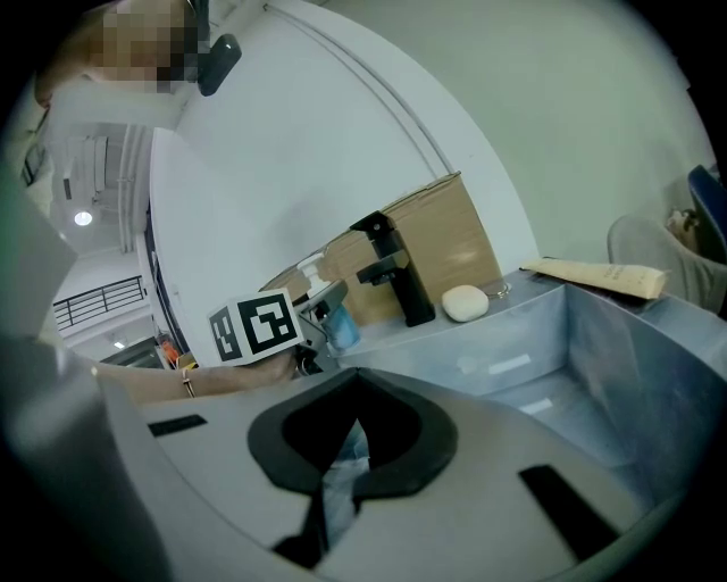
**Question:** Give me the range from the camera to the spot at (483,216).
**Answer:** 0.25 m

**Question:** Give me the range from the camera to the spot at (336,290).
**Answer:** 0.26 m

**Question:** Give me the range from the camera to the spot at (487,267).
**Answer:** 0.26 m

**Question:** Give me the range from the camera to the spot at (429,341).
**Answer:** 0.21 m

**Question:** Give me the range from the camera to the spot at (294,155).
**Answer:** 0.38 m

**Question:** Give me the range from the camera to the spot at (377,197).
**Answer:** 0.34 m

